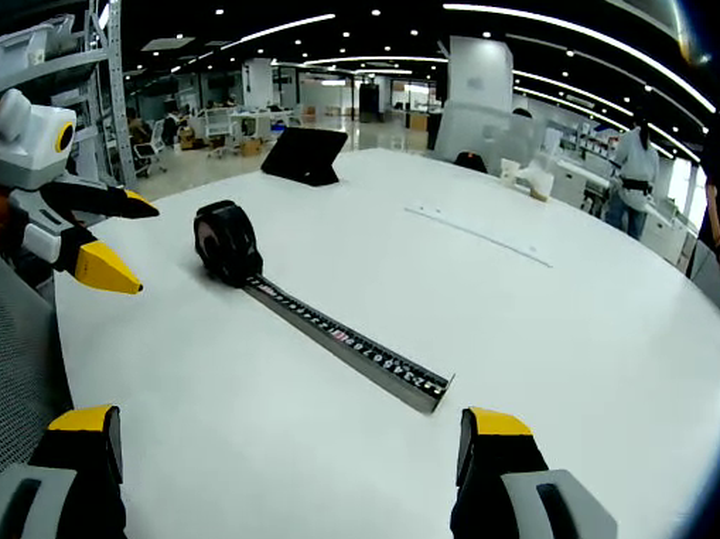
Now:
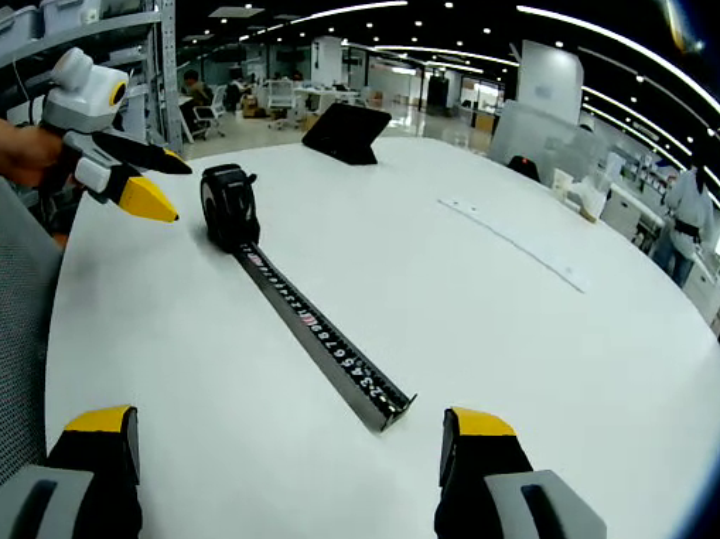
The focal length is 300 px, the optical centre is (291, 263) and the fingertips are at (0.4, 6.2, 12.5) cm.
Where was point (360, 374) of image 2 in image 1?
[400, 371]
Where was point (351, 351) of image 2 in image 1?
[387, 354]
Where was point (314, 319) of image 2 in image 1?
[344, 334]
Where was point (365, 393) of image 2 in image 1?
[412, 385]
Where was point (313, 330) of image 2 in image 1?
[348, 344]
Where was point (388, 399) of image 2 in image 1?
[432, 384]
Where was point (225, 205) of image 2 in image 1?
[230, 241]
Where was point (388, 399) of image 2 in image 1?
[432, 385]
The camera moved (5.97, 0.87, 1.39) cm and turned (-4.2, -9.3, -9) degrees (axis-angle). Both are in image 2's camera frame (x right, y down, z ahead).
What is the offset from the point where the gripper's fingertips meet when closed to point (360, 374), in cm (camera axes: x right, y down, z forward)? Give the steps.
In image 1: (400, 371)
Lens distortion: too large to triangulate
Depth ≈ 18.6 cm
Right of the camera ≈ 4.5 cm
Down from the camera ≈ 7.3 cm
Offset = (right, down, depth) - fingertips = (4.5, 7.3, 18.6) - (0.4, 6.2, 12.5) = (4.1, 1.1, 6.1) cm
Is that point where the fingertips would close? no
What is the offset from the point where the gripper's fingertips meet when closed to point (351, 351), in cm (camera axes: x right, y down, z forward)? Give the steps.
In image 1: (387, 354)
Lens distortion: small
Corrected for the turn = (387, 354) rotated by (4.2, 9.3, 9) degrees = (426, 354)
Parallax in x = 426 - 351 = 75 px
Pixels from centre = 426 - 291 = 135 px
Depth = (focal length × move right - pixels from centre × move ahead) / parallax = (300 × 5.97 - 135 × 1.39) / 75 = (1791 - 187.65) / 75 = 1603.35 / 75 = 21.4 cm
Right of the camera ≈ 4.4 cm
Down from the camera ≈ 6.5 cm
Offset = (right, down, depth) - fingertips = (4.4, 6.5, 21.4) - (0.4, 6.2, 12.5) = (4.0, 0.3, 8.9) cm
Is that point where the fingertips would close? no
